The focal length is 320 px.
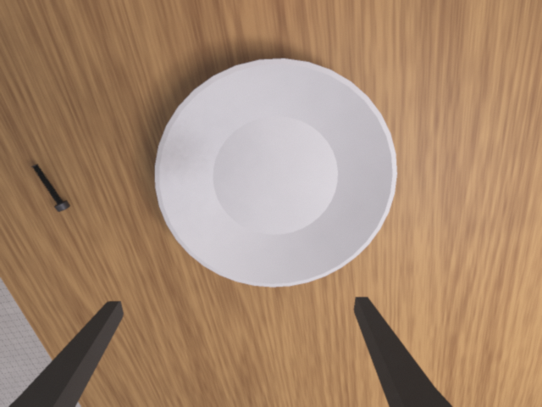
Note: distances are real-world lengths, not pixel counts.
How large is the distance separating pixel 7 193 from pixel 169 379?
0.229 meters

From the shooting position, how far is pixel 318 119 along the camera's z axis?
221 mm

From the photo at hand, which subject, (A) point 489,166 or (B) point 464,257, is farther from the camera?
(B) point 464,257

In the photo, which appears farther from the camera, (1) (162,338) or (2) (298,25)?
(1) (162,338)

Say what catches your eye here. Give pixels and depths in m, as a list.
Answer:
- bolt (52, 191): 0.236 m
- plate (275, 172): 0.238 m

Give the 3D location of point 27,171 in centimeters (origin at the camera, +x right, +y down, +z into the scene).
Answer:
(-17.9, -2.3, 23.5)

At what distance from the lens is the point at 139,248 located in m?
0.265

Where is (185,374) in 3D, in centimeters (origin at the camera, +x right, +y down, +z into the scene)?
(-8.8, 17.5, 32.8)

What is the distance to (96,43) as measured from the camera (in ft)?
0.666

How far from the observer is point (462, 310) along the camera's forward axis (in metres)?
0.306

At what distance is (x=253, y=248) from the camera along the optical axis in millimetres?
258

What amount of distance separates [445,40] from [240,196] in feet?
0.570

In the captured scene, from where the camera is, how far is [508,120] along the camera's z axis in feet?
0.763

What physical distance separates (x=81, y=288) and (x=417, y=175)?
297 millimetres

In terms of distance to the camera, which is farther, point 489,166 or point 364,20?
point 489,166

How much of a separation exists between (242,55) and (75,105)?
0.118 metres

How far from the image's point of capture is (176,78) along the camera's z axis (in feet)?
0.699

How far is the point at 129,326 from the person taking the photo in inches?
11.77
